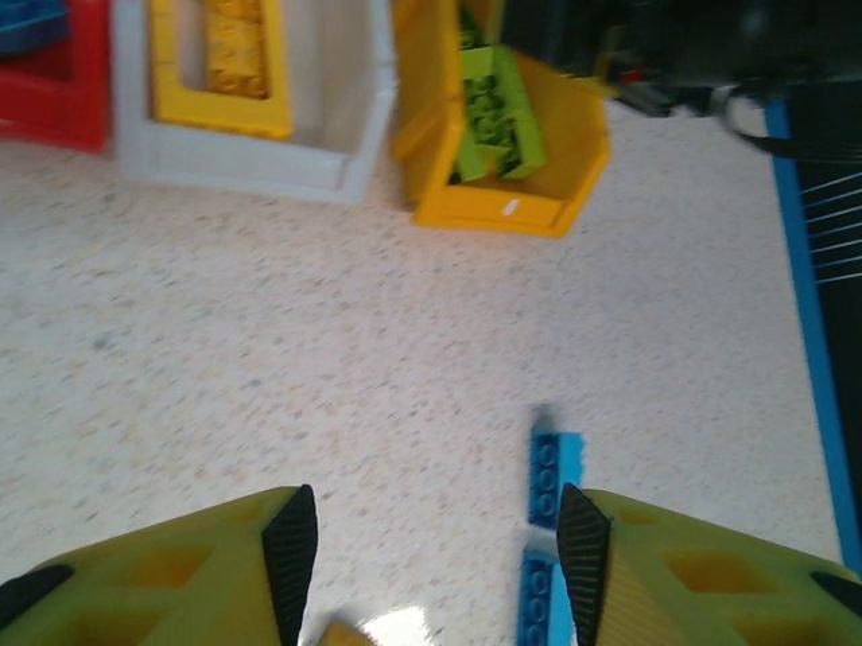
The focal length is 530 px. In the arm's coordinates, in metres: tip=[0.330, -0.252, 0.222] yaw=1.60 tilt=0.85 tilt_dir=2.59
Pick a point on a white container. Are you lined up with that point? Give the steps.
White container: at (340, 39)
Spot straight below the gripper: (224, 458)
Offset right in the image ≈ 0.036 m
Offset up in the image ≈ 0.235 m
Image right, in the arm's axes = (cos(yaw), sin(yaw)) = (cos(1.60), sin(1.60)) = (-0.029, 1.000)
Image up, in the arm's axes = (-sin(yaw), cos(yaw)) = (-1.000, -0.029)
Move = offset right × image right + offset up × image up = 0.036 × (-0.029, 1.000) + 0.235 × (-1.000, -0.029) = (-0.236, 0.029) m
Goal = tip + move = (0.330, -0.252) + (-0.236, 0.029) = (0.094, -0.223) m
Length of the move = √((-0.236)² + 0.029²) = 0.238 m
Lined up (within 0.02 m)? 0.238 ≥ 0.02, so no
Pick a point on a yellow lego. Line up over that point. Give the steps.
Yellow lego: at (244, 94)
Spot straight below the gripper: (224, 458)
Offset right in the image ≈ -0.010 m (measured in the arm's xy plane; from this camera angle, the point appears right of the landing spot)
Offset up in the image ≈ 0.189 m
Image right, in the arm's axes = (cos(yaw), sin(yaw)) = (cos(1.60), sin(1.60)) = (-0.029, 1.000)
Image up, in the arm's axes = (-sin(yaw), cos(yaw)) = (-1.000, -0.029)
Move = offset right × image right + offset up × image up = -0.010 × (-0.029, 1.000) + 0.189 × (-1.000, -0.029) = (-0.189, -0.015) m
Goal = tip + move = (0.330, -0.252) + (-0.189, -0.015) = (0.141, -0.267) m
Length of the move = √((-0.189)² + (-0.015)²) = 0.190 m
Already lined up (within 0.02 m)? 0.190 ≥ 0.02, so no
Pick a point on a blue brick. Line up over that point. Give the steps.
Blue brick: at (31, 23)
Spot straight below the gripper: (224, 458)
Offset right in the image ≈ -0.102 m
Offset up in the image ≈ 0.191 m
Image right, in the arm's axes = (cos(yaw), sin(yaw)) = (cos(1.60), sin(1.60)) = (-0.029, 1.000)
Image up, in the arm's axes = (-sin(yaw), cos(yaw)) = (-1.000, -0.029)
Move = offset right × image right + offset up × image up = -0.102 × (-0.029, 1.000) + 0.191 × (-1.000, -0.029) = (-0.188, -0.108) m
Goal = tip + move = (0.330, -0.252) + (-0.188, -0.108) = (0.142, -0.360) m
Length of the move = √((-0.188)² + (-0.108)²) = 0.217 m
Already lined up (within 0.02 m)? 0.217 ≥ 0.02, so no
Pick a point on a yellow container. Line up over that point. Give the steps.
Yellow container: at (540, 205)
Spot straight below the gripper: (224, 458)
Offset right in the image ≈ 0.175 m
Offset up in the image ≈ 0.161 m
Image right, in the arm's axes = (cos(yaw), sin(yaw)) = (cos(1.60), sin(1.60)) = (-0.029, 1.000)
Image up, in the arm's axes = (-sin(yaw), cos(yaw)) = (-1.000, -0.029)
Move = offset right × image right + offset up × image up = 0.175 × (-0.029, 1.000) + 0.161 × (-1.000, -0.029) = (-0.166, 0.170) m
Goal = tip + move = (0.330, -0.252) + (-0.166, 0.170) = (0.164, -0.082) m
Length of the move = √((-0.166)² + 0.170²) = 0.238 m
Already lined up (within 0.02 m)? 0.238 ≥ 0.02, so no
